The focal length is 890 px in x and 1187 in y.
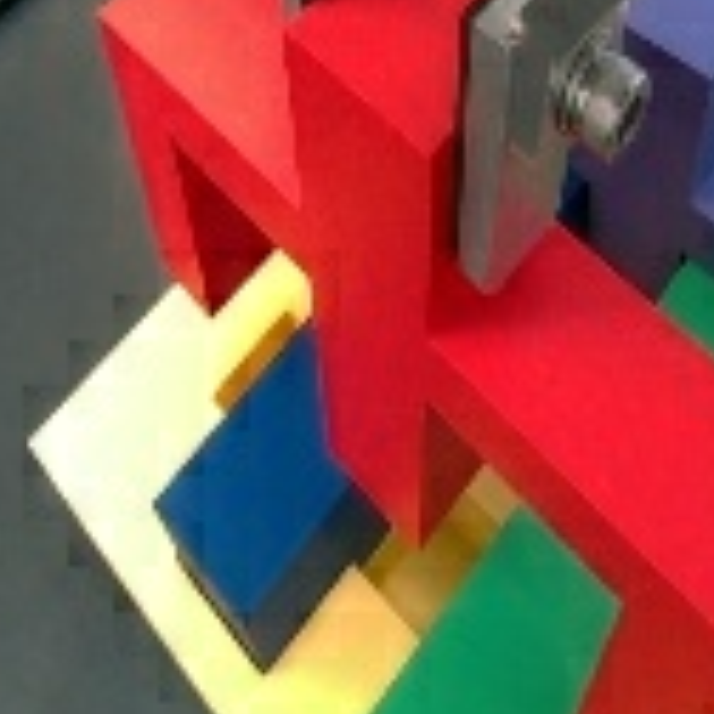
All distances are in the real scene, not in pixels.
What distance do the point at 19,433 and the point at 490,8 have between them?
28.2cm

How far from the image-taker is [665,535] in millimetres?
135

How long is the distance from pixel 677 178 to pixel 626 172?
1.7 cm

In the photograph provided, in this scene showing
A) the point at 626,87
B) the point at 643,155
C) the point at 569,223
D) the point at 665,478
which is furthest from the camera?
the point at 569,223

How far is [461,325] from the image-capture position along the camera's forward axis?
0.503ft

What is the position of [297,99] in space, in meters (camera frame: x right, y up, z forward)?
(-0.010, 0.032, 0.147)

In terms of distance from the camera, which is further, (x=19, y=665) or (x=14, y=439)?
(x=14, y=439)

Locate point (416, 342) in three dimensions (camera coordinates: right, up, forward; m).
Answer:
(0.011, 0.002, 0.157)

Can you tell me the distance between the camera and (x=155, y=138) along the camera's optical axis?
20.4 centimetres

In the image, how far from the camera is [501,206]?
0.128 meters

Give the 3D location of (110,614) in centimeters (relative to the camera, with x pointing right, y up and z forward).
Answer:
(-8.5, -6.7, 30.9)

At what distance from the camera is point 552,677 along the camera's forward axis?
0.649 ft

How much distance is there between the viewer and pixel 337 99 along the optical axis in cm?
13.8

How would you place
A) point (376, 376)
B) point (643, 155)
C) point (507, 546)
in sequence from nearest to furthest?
point (376, 376) → point (507, 546) → point (643, 155)

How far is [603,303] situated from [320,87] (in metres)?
0.056

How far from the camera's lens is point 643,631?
14.6cm

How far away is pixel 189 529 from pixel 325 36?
0.391 feet

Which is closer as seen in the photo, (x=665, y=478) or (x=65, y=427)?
(x=665, y=478)

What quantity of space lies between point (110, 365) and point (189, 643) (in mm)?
79

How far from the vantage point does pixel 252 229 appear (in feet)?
0.772

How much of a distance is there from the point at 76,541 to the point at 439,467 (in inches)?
7.10

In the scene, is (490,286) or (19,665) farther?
(19,665)

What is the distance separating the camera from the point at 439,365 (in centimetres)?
15.4
